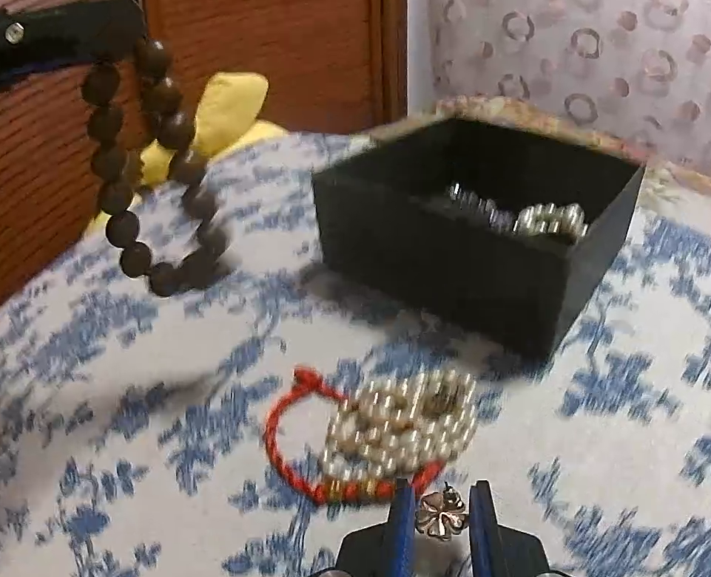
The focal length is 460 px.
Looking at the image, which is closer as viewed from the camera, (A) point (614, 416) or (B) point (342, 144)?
(A) point (614, 416)

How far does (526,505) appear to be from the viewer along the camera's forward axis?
12.8cm

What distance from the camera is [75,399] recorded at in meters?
0.201

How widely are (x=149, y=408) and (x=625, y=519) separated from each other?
19.9 cm

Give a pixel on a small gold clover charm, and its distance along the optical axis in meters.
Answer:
[442, 516], 0.119 meters

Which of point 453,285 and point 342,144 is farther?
point 342,144

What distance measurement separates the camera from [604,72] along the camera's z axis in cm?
163.5

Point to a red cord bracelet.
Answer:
[295,431]

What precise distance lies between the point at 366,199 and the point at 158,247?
18.6 centimetres

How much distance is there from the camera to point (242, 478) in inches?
6.03

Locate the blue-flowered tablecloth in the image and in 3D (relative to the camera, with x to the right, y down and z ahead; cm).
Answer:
[702, 445], at (13.3, 5.6, 13.0)

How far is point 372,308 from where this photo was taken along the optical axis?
0.219 m

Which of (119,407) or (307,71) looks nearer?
(119,407)

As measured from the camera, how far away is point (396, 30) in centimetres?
138.2

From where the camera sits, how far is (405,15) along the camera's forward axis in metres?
1.937

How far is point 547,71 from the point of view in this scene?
5.902 ft

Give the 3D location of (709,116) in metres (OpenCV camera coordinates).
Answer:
(1.399, -0.832, 1.397)

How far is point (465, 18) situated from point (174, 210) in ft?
6.874

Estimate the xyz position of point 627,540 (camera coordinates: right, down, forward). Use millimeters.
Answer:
(86, 79, 110)

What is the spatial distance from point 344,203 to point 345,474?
0.392ft
